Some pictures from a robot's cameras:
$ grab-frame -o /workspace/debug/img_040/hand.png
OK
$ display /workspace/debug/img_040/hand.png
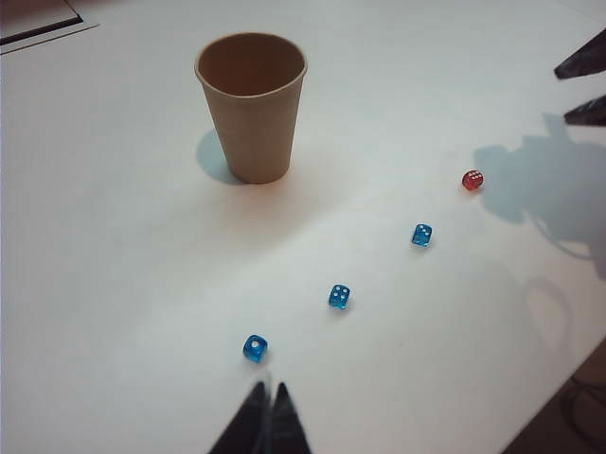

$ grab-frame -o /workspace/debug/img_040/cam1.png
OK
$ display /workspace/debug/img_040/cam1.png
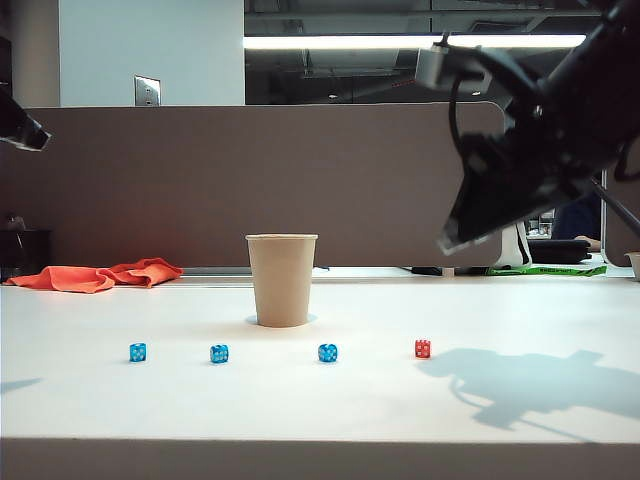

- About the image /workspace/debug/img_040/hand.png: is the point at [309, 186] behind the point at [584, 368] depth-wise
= Yes.
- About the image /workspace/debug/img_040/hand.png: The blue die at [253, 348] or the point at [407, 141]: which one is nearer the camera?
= blue die at [253, 348]
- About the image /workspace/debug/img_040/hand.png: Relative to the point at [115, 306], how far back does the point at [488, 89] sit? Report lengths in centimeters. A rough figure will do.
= 16
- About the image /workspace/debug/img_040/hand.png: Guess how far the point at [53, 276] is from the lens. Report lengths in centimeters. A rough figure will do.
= 29
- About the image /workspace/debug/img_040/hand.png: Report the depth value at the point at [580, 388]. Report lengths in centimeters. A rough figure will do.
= 26
